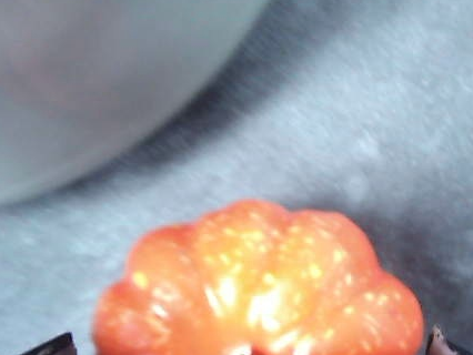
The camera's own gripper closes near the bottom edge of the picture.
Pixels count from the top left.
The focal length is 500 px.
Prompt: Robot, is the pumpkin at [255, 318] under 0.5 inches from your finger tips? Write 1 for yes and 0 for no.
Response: 0

